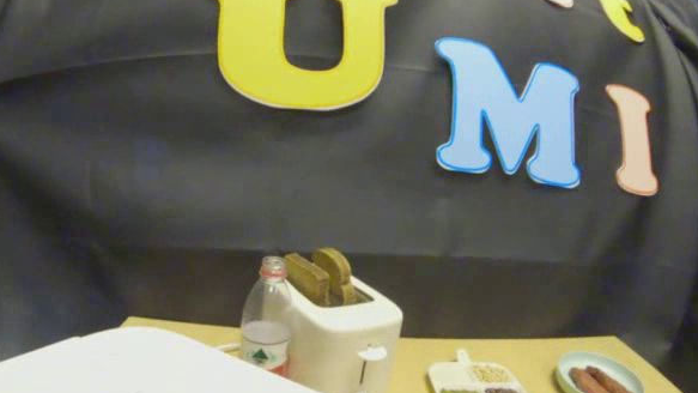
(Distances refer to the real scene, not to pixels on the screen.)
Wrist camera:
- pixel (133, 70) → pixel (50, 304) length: 57.9 cm
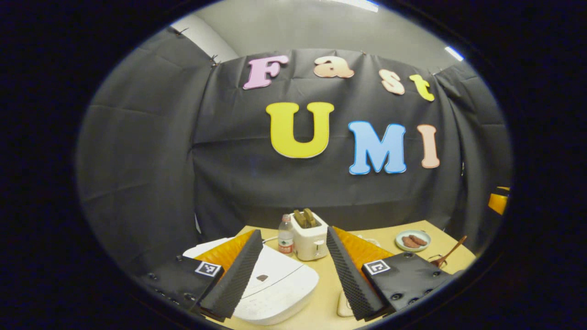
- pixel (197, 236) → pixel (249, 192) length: 47.4 cm
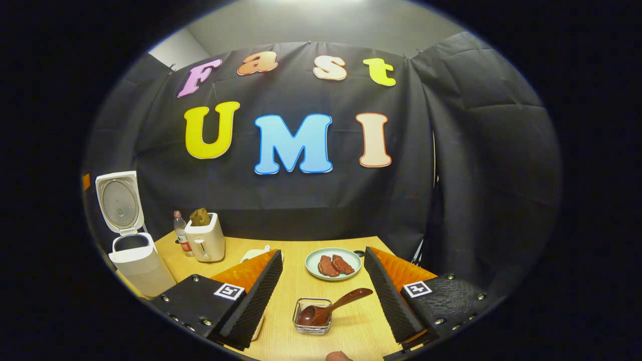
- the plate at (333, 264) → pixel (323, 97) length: 80.1 cm
